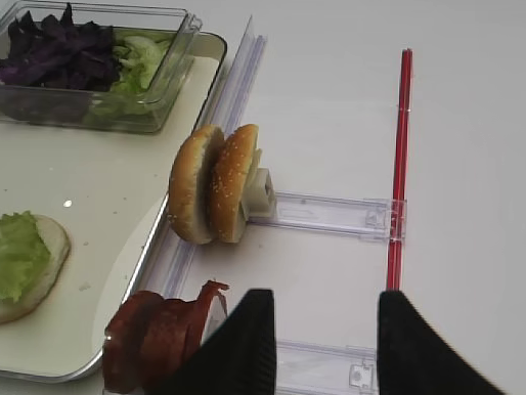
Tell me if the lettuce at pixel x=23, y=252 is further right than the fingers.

Nope

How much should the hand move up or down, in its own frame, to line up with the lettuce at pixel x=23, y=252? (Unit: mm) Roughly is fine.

Down: 99 mm

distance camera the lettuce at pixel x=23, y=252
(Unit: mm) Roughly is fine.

Roughly 360 mm

